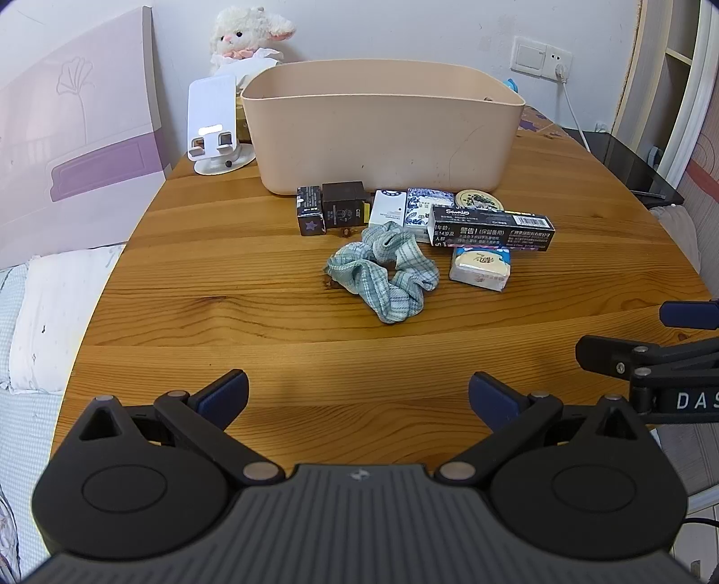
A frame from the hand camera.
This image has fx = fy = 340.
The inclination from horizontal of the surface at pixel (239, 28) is 74°.
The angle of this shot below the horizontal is 49°.
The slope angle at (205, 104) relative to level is 53°.
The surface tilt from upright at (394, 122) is 7°.
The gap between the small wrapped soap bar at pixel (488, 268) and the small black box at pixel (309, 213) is 12.0 centimeters.
